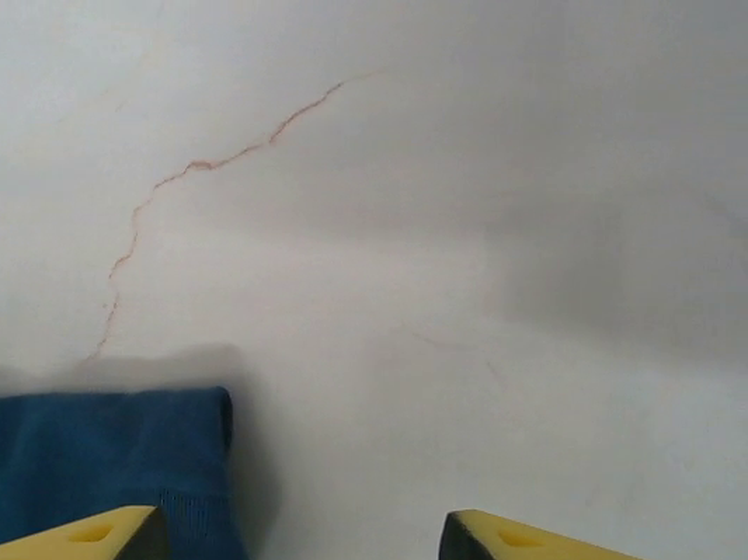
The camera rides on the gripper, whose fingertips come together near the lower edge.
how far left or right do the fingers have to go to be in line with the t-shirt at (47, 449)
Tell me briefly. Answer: Around 8.2 cm left.
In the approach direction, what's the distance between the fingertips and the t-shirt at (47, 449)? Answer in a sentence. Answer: I'd say 7.2 cm.
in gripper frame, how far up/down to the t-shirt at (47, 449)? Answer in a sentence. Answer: It's 4.0 cm down.
